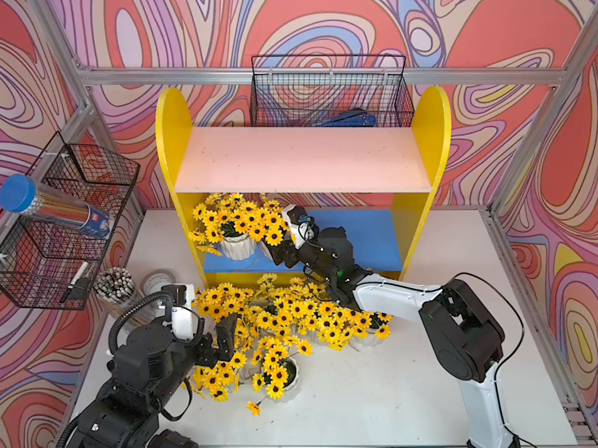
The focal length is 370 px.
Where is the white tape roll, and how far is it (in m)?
(153, 281), 1.020 m
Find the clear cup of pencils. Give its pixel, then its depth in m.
(116, 288), 0.816 m
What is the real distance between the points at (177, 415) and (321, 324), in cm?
36.4
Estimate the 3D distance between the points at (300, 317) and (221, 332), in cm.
24.8
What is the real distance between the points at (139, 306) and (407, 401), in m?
0.65
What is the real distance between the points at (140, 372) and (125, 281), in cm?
42.1
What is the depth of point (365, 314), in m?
0.81
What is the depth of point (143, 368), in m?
0.47
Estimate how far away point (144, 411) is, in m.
0.49
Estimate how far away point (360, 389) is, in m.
0.86
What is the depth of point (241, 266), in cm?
91.1
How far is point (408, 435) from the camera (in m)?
0.80
